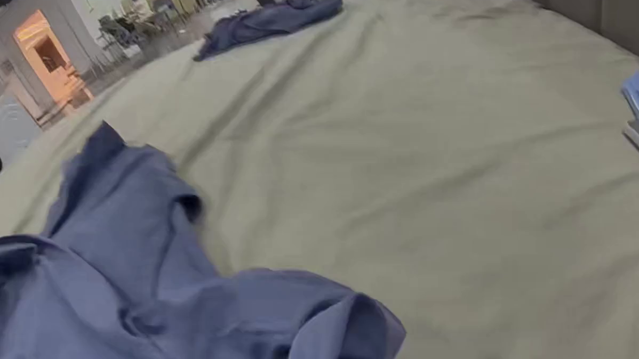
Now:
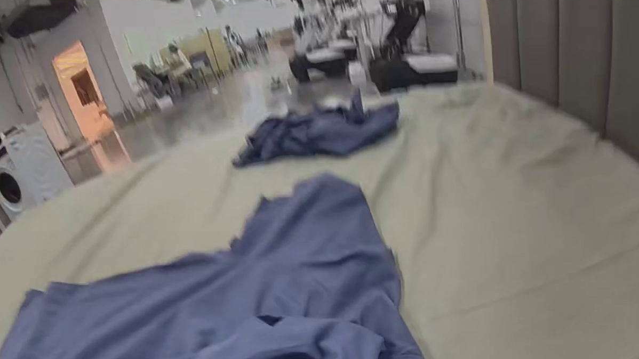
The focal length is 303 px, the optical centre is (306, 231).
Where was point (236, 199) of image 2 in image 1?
[196, 82]
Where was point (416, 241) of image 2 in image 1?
[343, 64]
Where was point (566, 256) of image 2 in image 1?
[485, 63]
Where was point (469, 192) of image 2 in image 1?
[397, 35]
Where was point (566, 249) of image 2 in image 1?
[486, 60]
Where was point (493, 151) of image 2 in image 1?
[427, 13]
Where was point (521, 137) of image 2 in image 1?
[457, 5]
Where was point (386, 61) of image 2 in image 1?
out of view
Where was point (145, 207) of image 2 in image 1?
[118, 108]
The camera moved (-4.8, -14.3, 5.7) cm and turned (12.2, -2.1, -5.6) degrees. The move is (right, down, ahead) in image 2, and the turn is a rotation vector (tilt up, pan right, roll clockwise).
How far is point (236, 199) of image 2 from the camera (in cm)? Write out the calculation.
Same point in image 1: (196, 82)
Lens distortion: too large to triangulate
Depth by eye ≈ 51.5 cm
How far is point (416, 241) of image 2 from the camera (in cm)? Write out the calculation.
Same point in image 1: (343, 64)
Lens distortion: too large to triangulate
Depth by eye ≈ 33.7 cm
